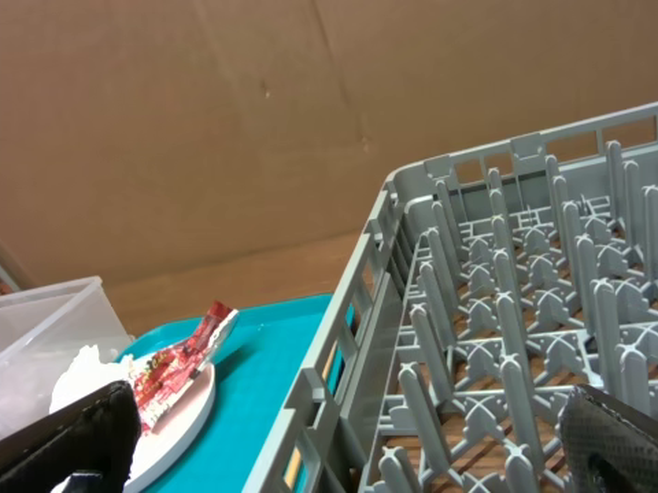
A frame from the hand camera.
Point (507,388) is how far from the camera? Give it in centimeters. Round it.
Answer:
About 21 cm
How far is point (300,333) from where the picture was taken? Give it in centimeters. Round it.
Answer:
About 47 cm
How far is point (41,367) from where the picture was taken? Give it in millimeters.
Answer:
About 462 mm
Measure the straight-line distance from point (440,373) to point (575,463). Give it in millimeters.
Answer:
About 207 mm
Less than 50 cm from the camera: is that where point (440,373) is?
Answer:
Yes
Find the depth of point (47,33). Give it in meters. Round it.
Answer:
About 0.64 m
